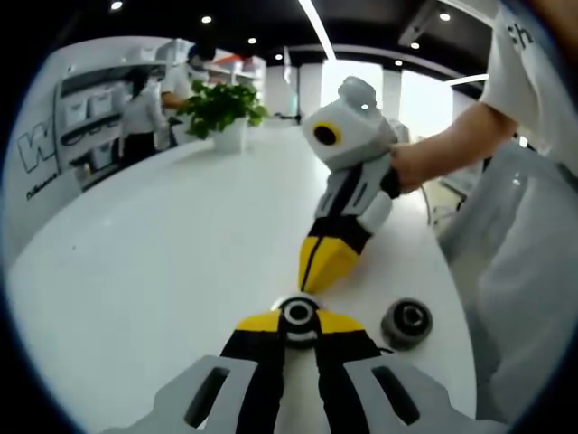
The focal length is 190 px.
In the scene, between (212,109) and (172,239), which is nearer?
(172,239)

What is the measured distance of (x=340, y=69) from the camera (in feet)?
12.200

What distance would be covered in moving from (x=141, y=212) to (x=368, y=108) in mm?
393

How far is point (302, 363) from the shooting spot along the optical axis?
4.17 inches

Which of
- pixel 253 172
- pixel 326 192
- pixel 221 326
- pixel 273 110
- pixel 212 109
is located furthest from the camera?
pixel 273 110

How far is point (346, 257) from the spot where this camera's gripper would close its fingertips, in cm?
5.2

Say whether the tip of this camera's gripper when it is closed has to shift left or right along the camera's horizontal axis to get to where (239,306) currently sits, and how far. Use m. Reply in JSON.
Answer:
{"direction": "left", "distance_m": 0.050}

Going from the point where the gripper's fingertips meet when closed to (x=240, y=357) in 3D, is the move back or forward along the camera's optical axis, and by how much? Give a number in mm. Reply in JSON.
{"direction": "back", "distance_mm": 58}

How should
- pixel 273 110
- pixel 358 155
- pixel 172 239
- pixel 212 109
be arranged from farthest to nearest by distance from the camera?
1. pixel 273 110
2. pixel 212 109
3. pixel 172 239
4. pixel 358 155

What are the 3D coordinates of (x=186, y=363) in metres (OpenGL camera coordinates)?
(-0.079, -0.103, -0.095)

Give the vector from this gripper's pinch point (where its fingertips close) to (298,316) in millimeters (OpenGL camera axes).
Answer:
(-1, -9, -10)

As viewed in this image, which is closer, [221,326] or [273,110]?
[221,326]

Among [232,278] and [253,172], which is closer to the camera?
[232,278]

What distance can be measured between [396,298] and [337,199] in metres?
0.109

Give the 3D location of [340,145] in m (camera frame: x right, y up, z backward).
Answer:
(0.041, 0.070, -0.161)

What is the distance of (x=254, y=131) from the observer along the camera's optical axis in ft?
4.281

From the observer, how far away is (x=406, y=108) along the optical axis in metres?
3.726

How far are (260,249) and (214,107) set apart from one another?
60.7 cm

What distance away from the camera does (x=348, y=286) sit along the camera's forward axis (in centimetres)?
16.5

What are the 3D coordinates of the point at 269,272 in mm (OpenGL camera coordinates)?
(-25, -48, -180)

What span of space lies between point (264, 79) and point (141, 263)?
5308 millimetres

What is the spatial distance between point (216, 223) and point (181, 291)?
119 millimetres

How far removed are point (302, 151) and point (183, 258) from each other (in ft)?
1.821

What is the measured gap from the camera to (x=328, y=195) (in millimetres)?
189

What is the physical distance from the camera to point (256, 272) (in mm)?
180

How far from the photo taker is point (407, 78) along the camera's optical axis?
3.272m

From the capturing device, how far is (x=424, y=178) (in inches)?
7.42
